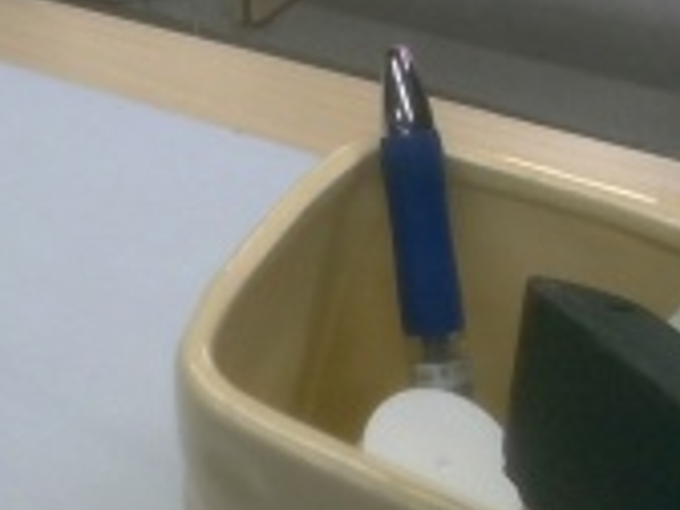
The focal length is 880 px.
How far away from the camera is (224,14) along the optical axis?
1.832m

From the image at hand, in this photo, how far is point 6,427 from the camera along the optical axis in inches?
9.96

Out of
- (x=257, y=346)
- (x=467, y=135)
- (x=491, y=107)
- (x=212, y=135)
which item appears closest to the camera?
(x=257, y=346)

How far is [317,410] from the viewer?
20.5 centimetres

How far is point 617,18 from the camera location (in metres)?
1.956

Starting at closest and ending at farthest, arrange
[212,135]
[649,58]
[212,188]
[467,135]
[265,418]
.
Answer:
[265,418] < [212,188] < [212,135] < [467,135] < [649,58]

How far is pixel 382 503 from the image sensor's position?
120 millimetres

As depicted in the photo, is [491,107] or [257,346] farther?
[491,107]

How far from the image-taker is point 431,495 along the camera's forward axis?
0.119 m

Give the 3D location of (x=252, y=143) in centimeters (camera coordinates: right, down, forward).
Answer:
(-3.7, -4.7, 37.3)

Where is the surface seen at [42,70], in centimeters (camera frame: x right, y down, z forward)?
(-15.4, -9.7, 44.1)

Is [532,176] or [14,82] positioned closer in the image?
[532,176]

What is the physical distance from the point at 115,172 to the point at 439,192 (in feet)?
0.697

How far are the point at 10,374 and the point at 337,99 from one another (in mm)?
224

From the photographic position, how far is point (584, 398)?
9.0 centimetres

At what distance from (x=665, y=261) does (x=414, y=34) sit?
175.2 cm

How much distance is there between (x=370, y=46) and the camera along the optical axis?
1815 millimetres

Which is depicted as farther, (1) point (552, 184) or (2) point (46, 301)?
(2) point (46, 301)

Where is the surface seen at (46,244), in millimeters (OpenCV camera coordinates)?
(-109, -4, 316)

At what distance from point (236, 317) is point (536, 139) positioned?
0.290 metres

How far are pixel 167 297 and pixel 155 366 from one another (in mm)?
32

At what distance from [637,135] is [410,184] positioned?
156.2cm

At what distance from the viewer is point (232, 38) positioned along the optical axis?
5.792 feet
